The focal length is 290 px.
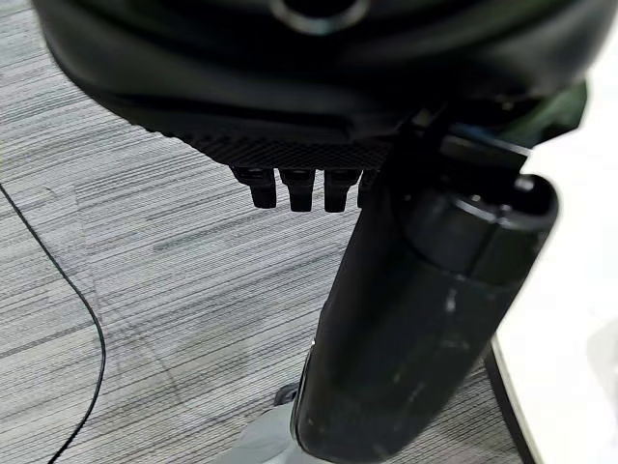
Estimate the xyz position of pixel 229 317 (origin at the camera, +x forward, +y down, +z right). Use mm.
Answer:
(593, 148, -191)

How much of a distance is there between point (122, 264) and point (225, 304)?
23.4 centimetres

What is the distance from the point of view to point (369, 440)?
75 millimetres

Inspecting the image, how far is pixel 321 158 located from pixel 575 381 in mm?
256

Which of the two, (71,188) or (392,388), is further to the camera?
(71,188)

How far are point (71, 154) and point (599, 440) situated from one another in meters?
0.976

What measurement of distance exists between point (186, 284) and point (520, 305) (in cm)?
58.0

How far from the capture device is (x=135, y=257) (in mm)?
618

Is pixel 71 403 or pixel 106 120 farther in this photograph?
pixel 106 120

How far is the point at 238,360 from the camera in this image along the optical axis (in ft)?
1.876

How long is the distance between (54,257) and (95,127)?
32.3 centimetres

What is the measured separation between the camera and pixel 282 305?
0.604 metres

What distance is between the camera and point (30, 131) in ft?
2.267

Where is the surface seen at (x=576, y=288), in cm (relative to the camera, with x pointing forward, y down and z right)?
(23.0, 3.4, 19.8)

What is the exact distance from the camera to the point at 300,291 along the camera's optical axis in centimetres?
61.3

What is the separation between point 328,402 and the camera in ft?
0.255

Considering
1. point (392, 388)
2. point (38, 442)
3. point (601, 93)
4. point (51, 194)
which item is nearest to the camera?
point (392, 388)

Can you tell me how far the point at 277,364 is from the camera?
572 millimetres

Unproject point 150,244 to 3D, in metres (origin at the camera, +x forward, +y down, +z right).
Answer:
(0.628, -0.001, -0.372)

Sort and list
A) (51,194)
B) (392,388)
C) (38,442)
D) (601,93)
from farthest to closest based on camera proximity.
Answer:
(51,194) → (38,442) → (601,93) → (392,388)

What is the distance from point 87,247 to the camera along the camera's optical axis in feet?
2.032

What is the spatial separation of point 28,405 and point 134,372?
0.198 metres

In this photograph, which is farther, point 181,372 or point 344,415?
point 181,372
